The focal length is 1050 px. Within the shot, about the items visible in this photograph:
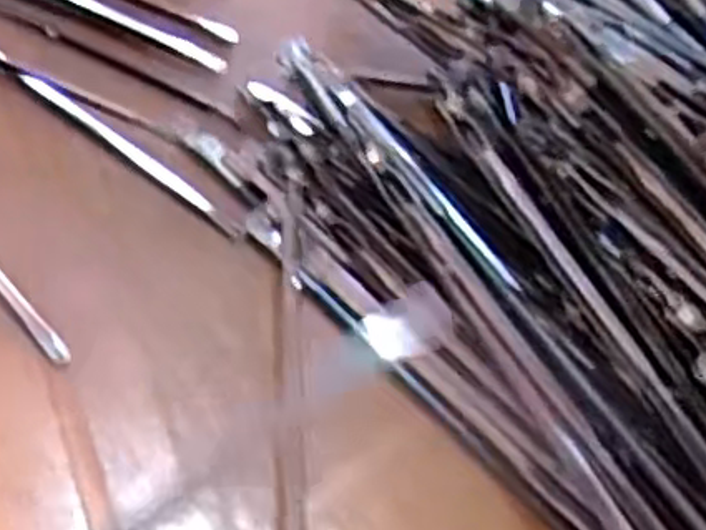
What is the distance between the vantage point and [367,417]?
275mm

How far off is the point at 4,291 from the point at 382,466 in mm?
105

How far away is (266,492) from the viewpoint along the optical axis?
25.9cm

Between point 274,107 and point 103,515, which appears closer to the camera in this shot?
point 103,515

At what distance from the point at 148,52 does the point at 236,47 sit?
29 millimetres

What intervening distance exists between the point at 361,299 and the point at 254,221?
3.7 cm

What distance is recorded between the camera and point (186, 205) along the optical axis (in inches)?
11.73

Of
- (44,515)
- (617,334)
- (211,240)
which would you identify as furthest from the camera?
(211,240)

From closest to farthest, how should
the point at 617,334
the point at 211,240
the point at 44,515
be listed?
the point at 44,515 → the point at 617,334 → the point at 211,240

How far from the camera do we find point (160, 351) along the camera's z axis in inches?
10.68

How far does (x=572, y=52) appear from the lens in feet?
0.887

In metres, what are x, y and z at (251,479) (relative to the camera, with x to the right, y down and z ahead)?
(-0.025, 0.052, 0.261)

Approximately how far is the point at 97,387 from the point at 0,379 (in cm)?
2.4

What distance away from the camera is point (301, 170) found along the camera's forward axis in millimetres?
289

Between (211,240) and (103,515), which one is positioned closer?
(103,515)

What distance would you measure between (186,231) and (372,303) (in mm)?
55

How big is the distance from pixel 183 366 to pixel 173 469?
2.7 cm

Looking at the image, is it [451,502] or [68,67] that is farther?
[68,67]

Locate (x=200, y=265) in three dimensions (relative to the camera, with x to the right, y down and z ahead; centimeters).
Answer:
(-4.2, 0.0, 28.7)

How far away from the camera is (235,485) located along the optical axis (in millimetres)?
259

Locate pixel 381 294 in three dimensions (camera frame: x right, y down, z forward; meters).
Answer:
(0.007, 0.008, 0.286)

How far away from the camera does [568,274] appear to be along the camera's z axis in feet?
0.891

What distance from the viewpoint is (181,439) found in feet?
0.858
